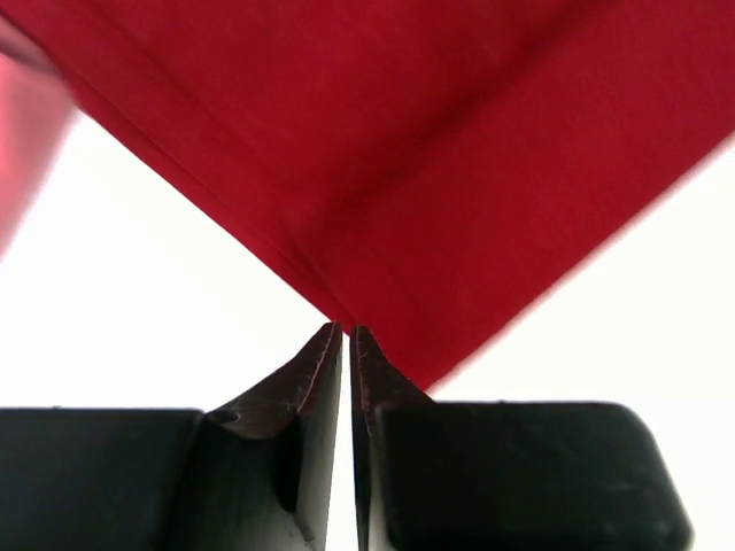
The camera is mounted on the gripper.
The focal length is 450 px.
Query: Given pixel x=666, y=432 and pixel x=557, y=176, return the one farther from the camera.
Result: pixel x=666, y=432
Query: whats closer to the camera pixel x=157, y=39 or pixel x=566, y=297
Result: pixel x=157, y=39
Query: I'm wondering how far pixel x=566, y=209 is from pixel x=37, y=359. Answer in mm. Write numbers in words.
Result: two hundred sixty-one millimetres
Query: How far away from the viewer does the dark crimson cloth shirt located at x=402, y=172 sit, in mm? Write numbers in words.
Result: one hundred eighty-five millimetres
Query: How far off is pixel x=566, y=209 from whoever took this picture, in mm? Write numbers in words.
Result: one hundred eighty-seven millimetres
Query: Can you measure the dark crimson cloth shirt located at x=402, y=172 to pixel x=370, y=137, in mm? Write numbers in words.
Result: nineteen millimetres
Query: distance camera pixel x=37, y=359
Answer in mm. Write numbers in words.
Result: two hundred twenty-two millimetres
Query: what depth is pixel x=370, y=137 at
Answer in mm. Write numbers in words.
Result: one hundred eighty-one millimetres
